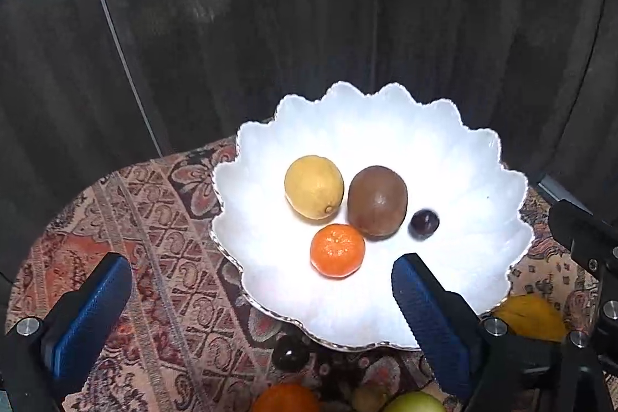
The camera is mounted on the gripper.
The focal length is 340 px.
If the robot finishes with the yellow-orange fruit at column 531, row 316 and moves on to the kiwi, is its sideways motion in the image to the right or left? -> left
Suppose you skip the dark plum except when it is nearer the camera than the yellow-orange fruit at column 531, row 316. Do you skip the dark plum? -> yes
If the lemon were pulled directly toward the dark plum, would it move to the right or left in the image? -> right
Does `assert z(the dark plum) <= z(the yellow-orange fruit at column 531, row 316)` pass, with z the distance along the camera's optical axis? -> no
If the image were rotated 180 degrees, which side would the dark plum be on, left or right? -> left
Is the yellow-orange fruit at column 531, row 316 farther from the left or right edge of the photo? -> left
